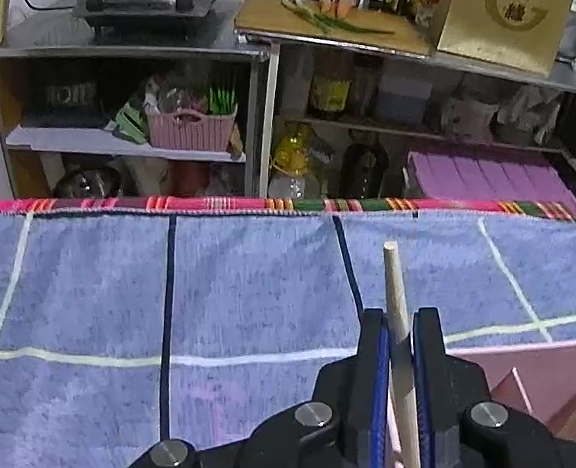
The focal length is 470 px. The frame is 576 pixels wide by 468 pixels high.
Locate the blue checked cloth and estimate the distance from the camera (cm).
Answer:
(105,292), 38.4 cm

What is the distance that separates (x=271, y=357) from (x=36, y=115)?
1.114m

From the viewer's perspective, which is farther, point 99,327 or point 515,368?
point 99,327

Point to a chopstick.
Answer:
(398, 300)

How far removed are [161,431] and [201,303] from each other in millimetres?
120

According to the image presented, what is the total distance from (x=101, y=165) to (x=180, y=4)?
0.568 meters

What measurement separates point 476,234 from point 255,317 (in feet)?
0.843

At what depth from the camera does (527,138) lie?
1386 mm

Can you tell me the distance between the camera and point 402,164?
1.466 m

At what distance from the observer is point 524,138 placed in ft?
4.540

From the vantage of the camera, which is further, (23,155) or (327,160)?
(327,160)

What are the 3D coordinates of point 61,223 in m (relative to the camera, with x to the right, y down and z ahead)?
(-0.230, -0.006, 0.431)

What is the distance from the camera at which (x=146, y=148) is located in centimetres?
111.8

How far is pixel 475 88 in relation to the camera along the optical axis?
139.0 cm

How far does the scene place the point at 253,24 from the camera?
94.5 centimetres

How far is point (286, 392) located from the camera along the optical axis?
32.8 centimetres

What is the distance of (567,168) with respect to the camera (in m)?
1.375

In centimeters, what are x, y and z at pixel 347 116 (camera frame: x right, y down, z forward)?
(17.5, -35.9, 139.7)

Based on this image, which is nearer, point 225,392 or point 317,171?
point 225,392
